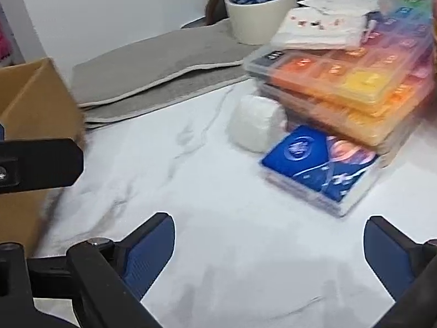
- What's the grasp width for the roll seen at (255, 122)?
- I'd estimate 4.5 cm.
- Length of the pack seen at (320, 166) (longest side)?
- 7.4 cm, roughly.
- How far from the roll seen at (255, 122) is the pack seen at (320, 166)?
- Straight line: 6.6 cm.
